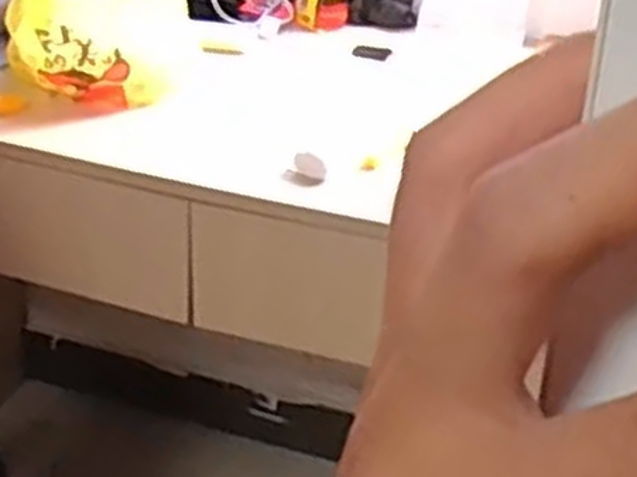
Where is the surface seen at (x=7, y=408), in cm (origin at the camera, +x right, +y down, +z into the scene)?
(-54.2, 29.3, 190.6)

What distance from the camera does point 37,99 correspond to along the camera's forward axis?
110.8 centimetres

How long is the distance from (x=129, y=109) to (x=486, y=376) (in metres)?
1.023

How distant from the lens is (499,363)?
0.476 ft

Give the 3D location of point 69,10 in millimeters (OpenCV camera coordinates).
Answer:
(-249, -230, 1068)

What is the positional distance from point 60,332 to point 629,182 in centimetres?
173.7

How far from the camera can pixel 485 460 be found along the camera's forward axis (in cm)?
14.7

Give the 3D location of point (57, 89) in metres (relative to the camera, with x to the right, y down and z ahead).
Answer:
(-0.269, -0.155, 1.104)

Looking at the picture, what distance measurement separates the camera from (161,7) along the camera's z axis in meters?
1.135

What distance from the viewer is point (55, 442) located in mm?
1641

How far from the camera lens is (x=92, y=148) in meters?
1.153

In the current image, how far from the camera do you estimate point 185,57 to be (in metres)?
1.185

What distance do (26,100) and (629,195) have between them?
3.439 ft

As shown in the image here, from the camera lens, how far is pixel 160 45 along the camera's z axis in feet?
3.774

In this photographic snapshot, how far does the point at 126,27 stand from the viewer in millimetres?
1103
